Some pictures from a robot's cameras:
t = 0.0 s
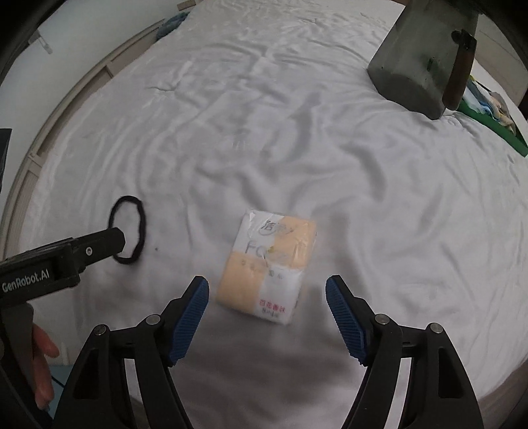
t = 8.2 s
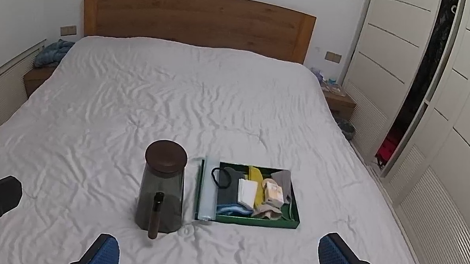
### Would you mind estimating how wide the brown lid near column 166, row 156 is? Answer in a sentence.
The brown lid near column 166, row 156 is approximately 0.081 metres in width.

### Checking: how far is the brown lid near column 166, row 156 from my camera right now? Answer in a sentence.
The camera is separated from the brown lid near column 166, row 156 by 0.469 metres.

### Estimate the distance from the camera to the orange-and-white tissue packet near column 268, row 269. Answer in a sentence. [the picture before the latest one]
The camera sees the orange-and-white tissue packet near column 268, row 269 at a depth of 0.126 metres.

